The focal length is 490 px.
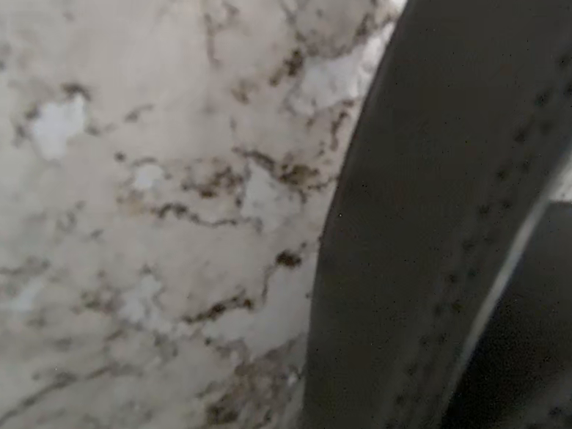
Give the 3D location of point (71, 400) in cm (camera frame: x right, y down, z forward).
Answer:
(-2.9, 2.4, 7.4)

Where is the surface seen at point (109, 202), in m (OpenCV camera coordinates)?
(-0.022, -0.002, 0.065)

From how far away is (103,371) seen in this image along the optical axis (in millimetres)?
74

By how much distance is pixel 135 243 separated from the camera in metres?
0.07

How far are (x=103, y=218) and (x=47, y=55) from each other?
2.0 cm

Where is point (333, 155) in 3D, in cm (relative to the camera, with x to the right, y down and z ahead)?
(0.8, -0.9, 7.7)

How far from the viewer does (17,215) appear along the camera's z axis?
61 mm

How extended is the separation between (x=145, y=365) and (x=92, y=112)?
0.04 meters

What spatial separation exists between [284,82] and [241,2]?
0.01 metres

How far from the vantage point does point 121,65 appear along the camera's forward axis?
5.9 cm

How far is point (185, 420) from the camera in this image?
0.277ft

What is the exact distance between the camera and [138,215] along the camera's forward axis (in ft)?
0.22

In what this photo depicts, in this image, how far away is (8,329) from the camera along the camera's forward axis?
2.60 inches

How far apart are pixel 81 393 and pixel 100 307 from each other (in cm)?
1.3

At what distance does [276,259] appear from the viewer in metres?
0.08

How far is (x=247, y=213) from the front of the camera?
74mm
